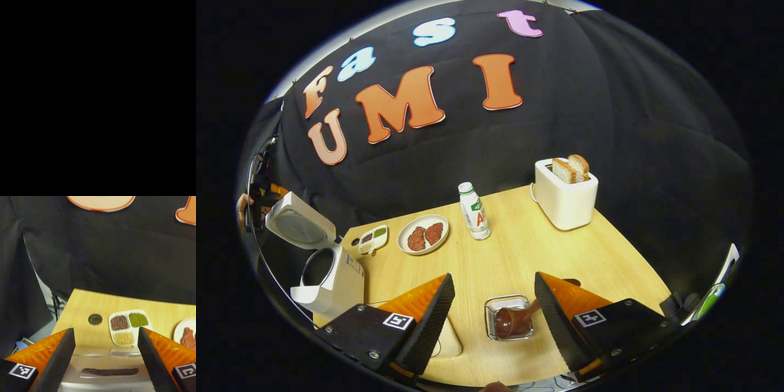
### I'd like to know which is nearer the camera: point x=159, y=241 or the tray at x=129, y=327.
Point x=159, y=241

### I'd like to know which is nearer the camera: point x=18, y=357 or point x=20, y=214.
Point x=18, y=357

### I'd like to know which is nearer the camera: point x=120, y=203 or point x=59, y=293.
Point x=120, y=203

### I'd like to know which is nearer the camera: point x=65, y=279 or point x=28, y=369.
Point x=28, y=369

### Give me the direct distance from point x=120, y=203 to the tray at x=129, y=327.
48.8 cm

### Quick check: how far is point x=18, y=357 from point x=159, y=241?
48.5 cm

